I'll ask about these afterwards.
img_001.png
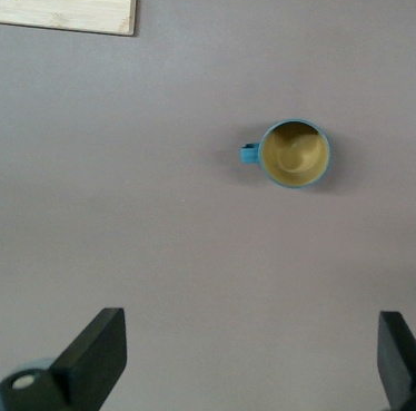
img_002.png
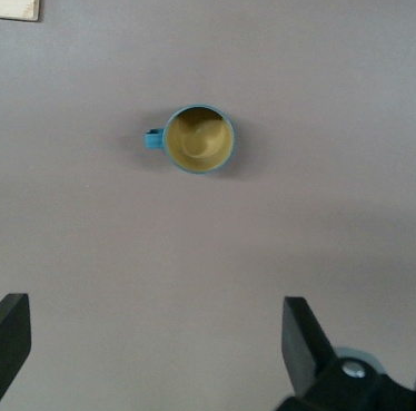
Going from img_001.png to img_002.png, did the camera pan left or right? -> Right
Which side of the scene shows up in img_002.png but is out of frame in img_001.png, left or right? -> Right
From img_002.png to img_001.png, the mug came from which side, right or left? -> Left
